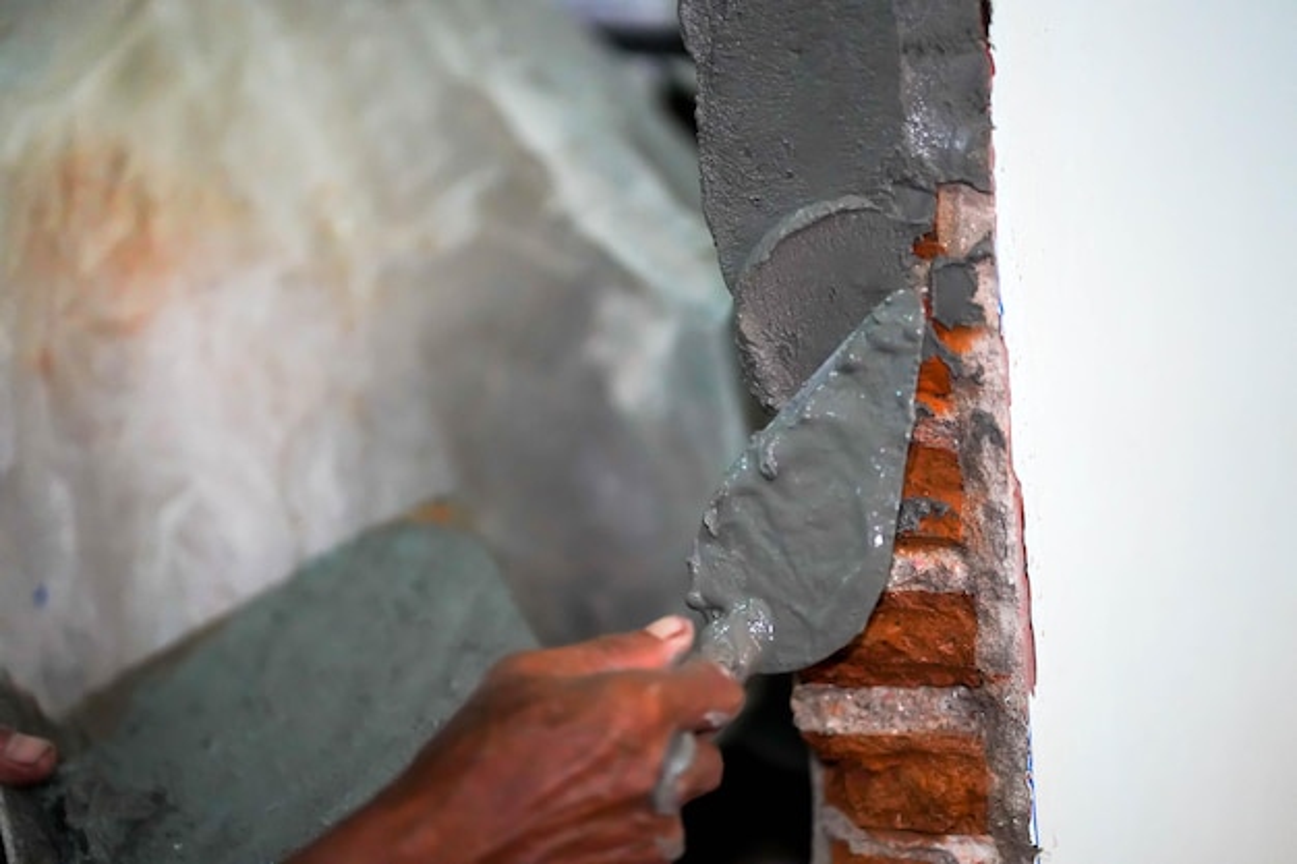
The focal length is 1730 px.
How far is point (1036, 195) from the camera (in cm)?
79.5
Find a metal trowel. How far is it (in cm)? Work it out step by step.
Position in the image: (811, 514)
Edge pixels: (670, 809), (910, 291)
Size in pixels = sqrt((910 - 670)^2 + (809 - 291)^2) = 571 px
Real size ≈ 27.0 cm
Distance from the camera = focal length * real size / size in pixels = 1730 * 27.0 / 571 = 81.8 cm
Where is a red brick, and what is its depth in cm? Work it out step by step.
Position in the image: (908, 782)
Edge pixels: (825, 767), (987, 794)
Size in pixels = sqrt((987 - 825)^2 + (794 - 767)^2) = 164 px
Real size ≈ 8.1 cm
Distance from the camera = focal length * real size / size in pixels = 1730 * 8.1 / 164 = 85.4 cm
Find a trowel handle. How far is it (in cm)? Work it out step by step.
Position in the image: (688, 738)
Edge pixels: (657, 811), (728, 645)
Size in pixels = sqrt((728 - 657)^2 + (811 - 645)^2) = 181 px
Real size ≈ 7.7 cm
Distance from the camera = focal length * real size / size in pixels = 1730 * 7.7 / 181 = 73.6 cm
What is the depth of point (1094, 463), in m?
0.827
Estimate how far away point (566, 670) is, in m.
0.736
